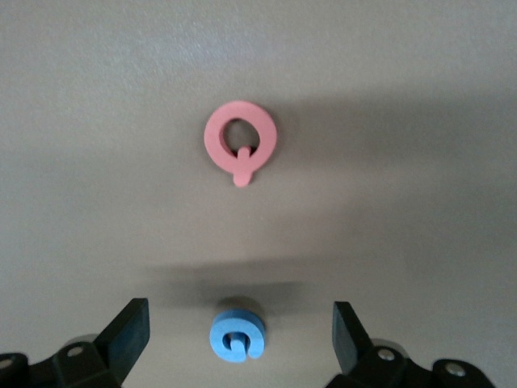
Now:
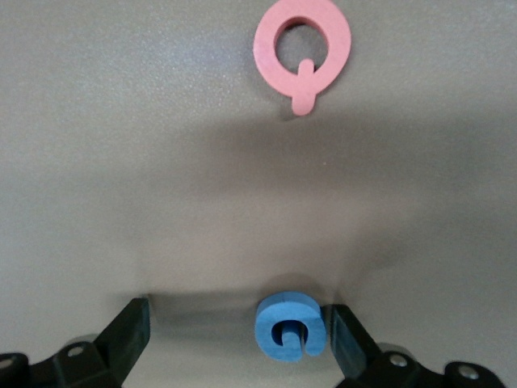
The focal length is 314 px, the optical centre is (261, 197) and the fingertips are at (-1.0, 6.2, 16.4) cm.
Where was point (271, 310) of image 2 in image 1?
[222, 324]
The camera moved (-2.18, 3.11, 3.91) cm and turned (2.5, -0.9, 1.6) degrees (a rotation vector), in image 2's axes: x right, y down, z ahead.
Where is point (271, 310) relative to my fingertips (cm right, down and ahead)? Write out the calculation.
In image 1: (222, 324)
Lens distortion: small
With the camera's turn undone = (222, 324) rotated by (-2.5, 0.9, -1.6) degrees = (230, 341)
Disparity in x = 230 − 271 = -41 px
Pixels from centre = 230 − 261 = -31 px
Depth = (focal length × move right − pixels from centre × move ahead) / disparity = (314 × (-2.18) − (-31) × 3.91) / (-41) = (-684.52 − (-121.21)) / (-41) = -563.31 / (-41) = 13.7 cm
Right of the camera = (x − centre x) × depth / focal length = (271 − 261) × 13.7 / 314 = 0.4 cm
Down from the camera = (y − centre y) × depth / focal length = (310 − 197) × 13.7 / 314 = 4.9 cm
From the fingertips = (right, down, depth) − fingertips = (0.4, 4.9, 13.7) − (-1.0, 6.2, 16.4) = (1.4, -1.3, -2.7) cm
Between the fingers? maybe
